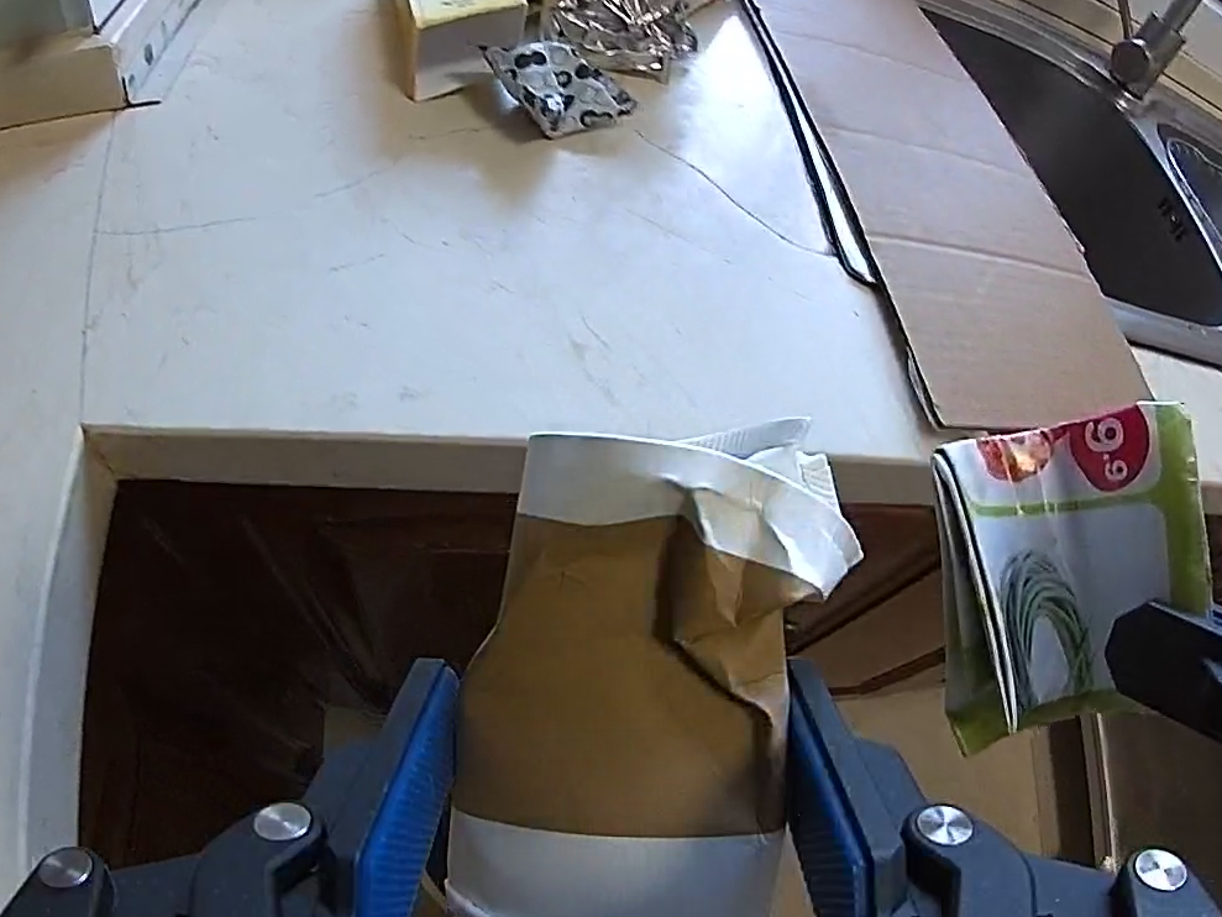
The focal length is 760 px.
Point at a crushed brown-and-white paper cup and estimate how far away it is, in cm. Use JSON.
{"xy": [638, 702], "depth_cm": 10.5}
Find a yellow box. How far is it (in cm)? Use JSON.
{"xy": [452, 4], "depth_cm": 29.0}
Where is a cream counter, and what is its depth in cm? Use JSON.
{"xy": [384, 270], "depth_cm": 27.3}
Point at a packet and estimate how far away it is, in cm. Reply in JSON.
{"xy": [1064, 566], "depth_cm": 12.9}
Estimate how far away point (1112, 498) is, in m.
0.12
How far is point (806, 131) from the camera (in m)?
0.35
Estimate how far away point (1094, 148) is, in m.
0.58
